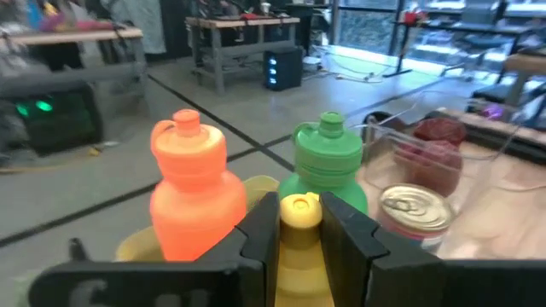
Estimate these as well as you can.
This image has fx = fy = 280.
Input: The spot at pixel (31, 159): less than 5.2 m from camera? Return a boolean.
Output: true
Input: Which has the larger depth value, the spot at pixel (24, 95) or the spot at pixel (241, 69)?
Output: spot at pixel (241, 69)
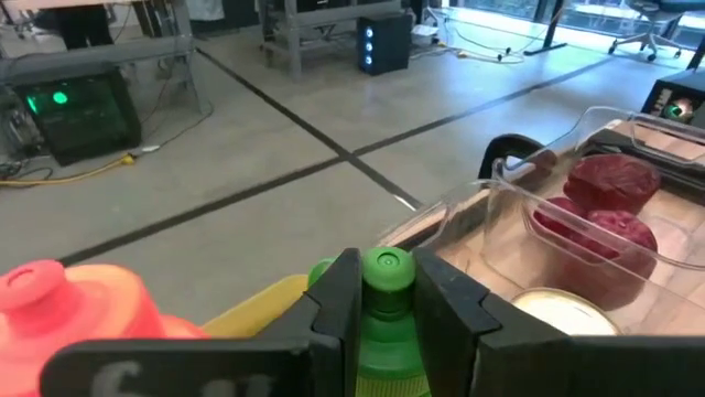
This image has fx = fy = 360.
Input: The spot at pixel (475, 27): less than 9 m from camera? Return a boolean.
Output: true
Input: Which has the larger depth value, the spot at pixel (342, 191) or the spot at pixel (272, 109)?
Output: spot at pixel (272, 109)
